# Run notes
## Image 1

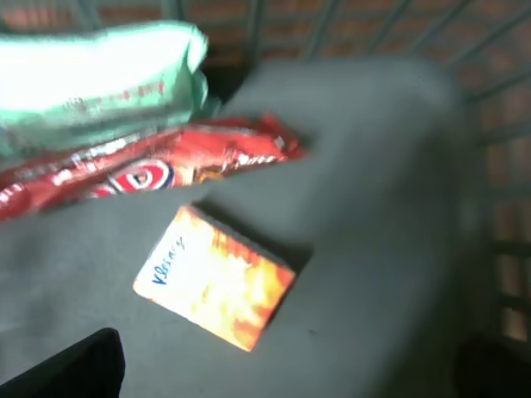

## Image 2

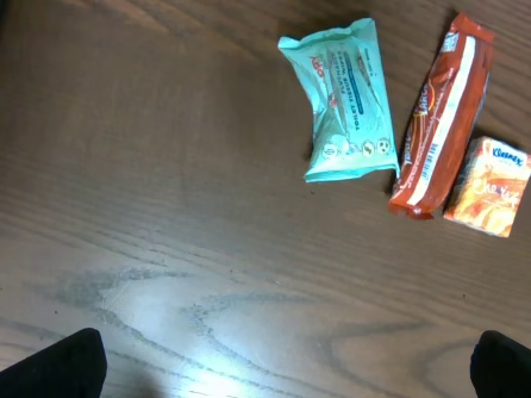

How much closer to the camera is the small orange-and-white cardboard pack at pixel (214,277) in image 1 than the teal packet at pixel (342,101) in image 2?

7.9 cm

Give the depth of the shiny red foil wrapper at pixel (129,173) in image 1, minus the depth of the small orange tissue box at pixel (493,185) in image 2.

-10.9 cm

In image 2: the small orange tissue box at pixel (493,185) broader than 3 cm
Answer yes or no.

Yes

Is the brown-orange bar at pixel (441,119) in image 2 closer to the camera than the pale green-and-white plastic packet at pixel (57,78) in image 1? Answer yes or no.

No

